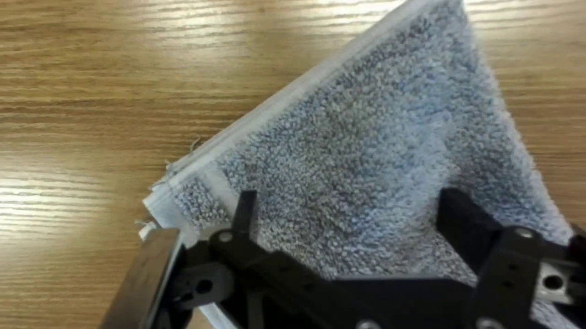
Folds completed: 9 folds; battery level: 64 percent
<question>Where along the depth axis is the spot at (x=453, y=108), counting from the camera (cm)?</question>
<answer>15.3</answer>
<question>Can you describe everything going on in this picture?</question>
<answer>A fuzzy grey-blue towel lies at an angle on a wooden surface with visible grain. The dark fingers of a gripper reach in from the bottom of the view, over the cloth. Light reflects off the wood, and a few loose threads stick out from the towel's left corner.</answer>
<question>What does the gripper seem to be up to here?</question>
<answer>It seems to be handling or folding a towel on a wooden surface.</answer>
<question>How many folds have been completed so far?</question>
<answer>So far, 9 folds have been completed.</answer>
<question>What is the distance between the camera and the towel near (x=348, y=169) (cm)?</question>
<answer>16.2</answer>
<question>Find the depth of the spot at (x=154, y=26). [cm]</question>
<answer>17.1</answer>
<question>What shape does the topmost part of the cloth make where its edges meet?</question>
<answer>A pointed corner</answer>
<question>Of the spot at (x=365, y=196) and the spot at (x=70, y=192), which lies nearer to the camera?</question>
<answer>spot at (x=365, y=196)</answer>
